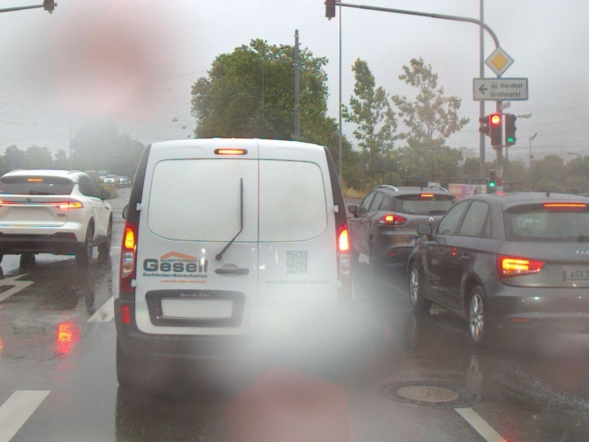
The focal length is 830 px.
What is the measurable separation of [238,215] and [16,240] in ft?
30.2

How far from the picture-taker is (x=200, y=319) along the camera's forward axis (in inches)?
226

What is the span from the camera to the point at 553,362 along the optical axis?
7.33 metres

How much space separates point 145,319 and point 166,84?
1.54 m

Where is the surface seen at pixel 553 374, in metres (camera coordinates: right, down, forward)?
(2.24, 1.27, 7.41)

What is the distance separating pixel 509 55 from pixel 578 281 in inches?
668

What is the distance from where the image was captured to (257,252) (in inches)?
227

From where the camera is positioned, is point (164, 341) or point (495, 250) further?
point (495, 250)

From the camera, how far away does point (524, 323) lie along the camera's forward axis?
7.41 m

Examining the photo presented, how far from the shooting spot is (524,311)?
7374 millimetres

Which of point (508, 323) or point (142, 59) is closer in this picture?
point (142, 59)

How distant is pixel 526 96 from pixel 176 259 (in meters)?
19.4

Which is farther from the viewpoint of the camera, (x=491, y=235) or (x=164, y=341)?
(x=491, y=235)

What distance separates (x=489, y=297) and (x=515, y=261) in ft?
1.40

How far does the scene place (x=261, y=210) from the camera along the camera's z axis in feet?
19.0

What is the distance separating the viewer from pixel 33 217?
13.9 meters

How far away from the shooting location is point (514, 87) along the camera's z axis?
2331 cm

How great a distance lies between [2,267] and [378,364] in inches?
389

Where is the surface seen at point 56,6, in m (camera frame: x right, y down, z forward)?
(-6.52, -5.56, 22.37)

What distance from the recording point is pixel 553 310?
7.37m

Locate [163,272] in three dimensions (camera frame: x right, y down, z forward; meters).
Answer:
(-0.91, 0.34, 5.75)
